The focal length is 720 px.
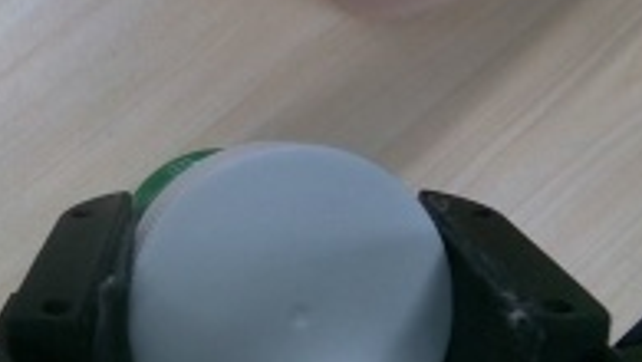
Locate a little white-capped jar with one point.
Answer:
[291, 304]

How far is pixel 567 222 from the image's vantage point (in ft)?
0.840

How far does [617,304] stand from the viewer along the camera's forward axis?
266 millimetres

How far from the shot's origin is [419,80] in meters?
0.231

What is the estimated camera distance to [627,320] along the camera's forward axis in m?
0.267

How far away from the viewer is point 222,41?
20.6 centimetres

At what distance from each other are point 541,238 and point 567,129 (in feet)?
0.122

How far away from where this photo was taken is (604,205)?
0.261 metres

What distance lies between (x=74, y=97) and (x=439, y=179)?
11.6 centimetres

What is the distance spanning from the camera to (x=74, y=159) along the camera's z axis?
0.191 metres

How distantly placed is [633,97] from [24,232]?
20.5cm

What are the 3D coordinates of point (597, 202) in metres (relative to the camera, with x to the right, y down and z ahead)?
(0.092, 0.008, 0.260)

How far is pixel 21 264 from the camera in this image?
0.187 meters

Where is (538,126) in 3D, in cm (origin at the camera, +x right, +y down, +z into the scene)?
(7.0, -1.7, 24.9)
